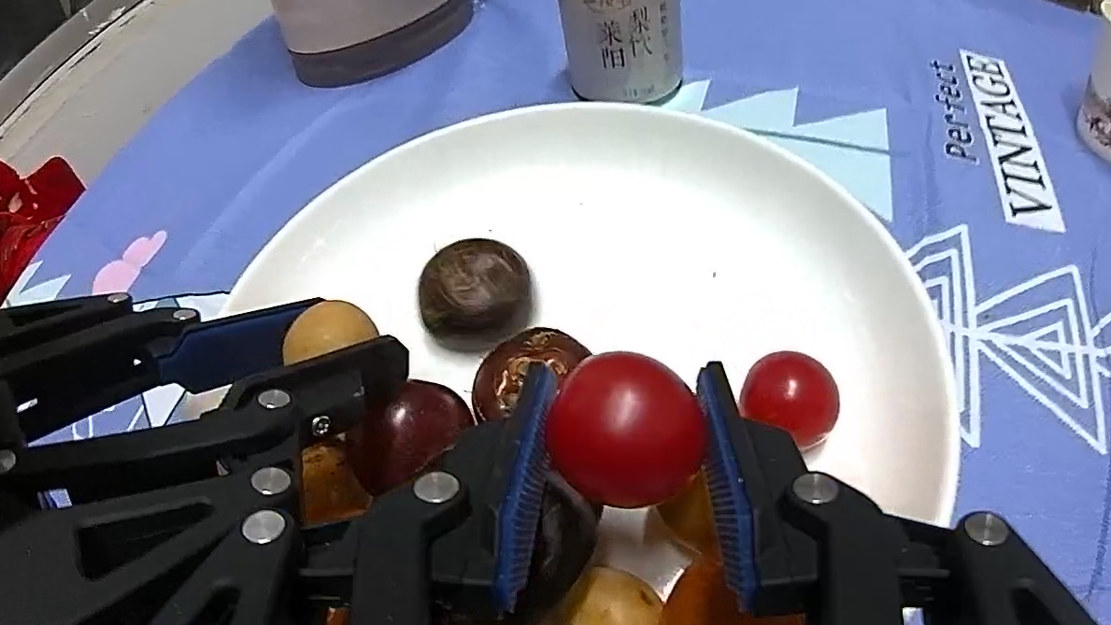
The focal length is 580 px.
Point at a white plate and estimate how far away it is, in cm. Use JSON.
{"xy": [670, 236], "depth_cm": 23.0}
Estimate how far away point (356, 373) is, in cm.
12.6
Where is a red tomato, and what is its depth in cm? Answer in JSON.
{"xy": [623, 431], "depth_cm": 9.8}
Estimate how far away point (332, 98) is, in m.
0.363
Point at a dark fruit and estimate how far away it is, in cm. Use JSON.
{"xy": [473, 283], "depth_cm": 19.1}
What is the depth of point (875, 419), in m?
0.159
